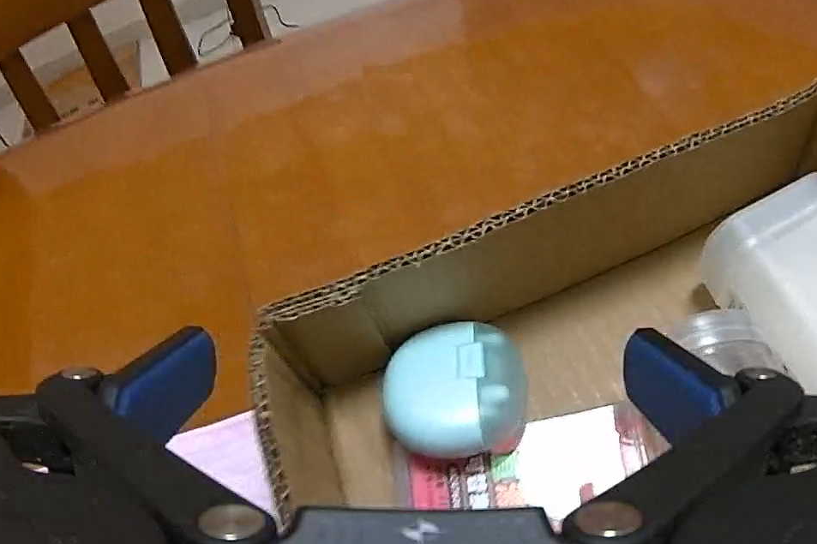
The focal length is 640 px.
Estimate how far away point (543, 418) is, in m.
0.221
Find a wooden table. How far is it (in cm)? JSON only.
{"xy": [342, 139], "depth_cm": 35.2}
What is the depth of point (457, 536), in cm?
5.8
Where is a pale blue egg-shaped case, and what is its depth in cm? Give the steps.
Position in the image: (455, 400)
Endpoints: (381, 391), (527, 391)
Span in pixels = 527 - 381 = 146 px
True span: about 4.9 cm
Depth = focal length * true span / span in pixels = 640 * 4.9 / 146 = 21.5 cm
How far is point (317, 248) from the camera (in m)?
0.305
